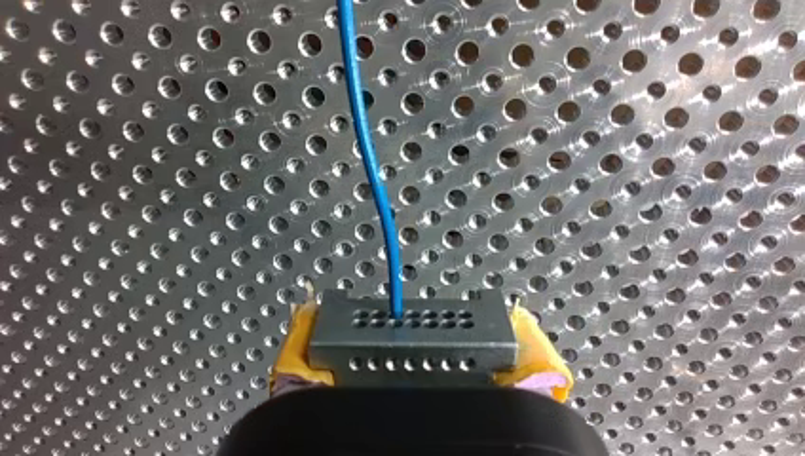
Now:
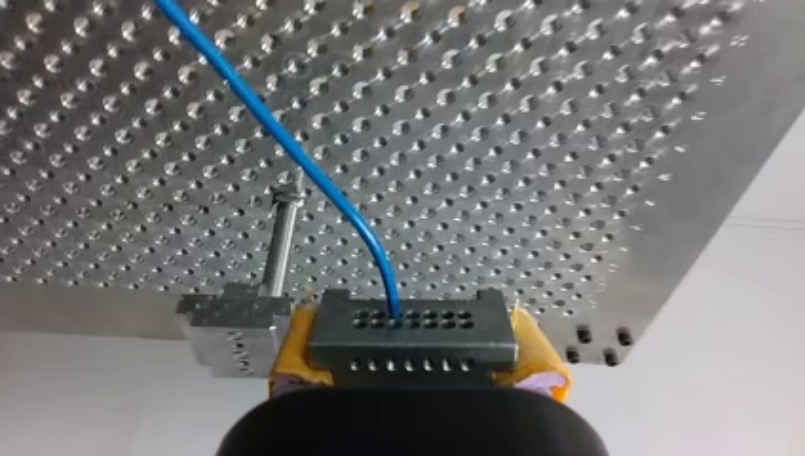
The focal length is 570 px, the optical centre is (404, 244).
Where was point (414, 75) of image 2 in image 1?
out of view
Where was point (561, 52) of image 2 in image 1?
out of view
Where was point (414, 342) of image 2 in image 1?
moved
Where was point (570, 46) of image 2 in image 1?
out of view
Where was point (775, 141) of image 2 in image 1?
out of view
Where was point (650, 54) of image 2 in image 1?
out of view
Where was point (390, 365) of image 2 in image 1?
moved
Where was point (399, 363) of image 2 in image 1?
moved
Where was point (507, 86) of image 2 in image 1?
out of view
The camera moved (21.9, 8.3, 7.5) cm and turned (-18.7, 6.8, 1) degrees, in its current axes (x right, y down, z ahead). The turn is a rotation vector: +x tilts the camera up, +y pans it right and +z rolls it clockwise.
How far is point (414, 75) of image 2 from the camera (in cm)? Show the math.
Same point in image 1: out of view, so can't triangulate
Depth by eye ~ 26.5 cm
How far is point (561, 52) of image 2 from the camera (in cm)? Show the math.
Same point in image 1: out of view, so can't triangulate
Depth by eye ~ 25.6 cm
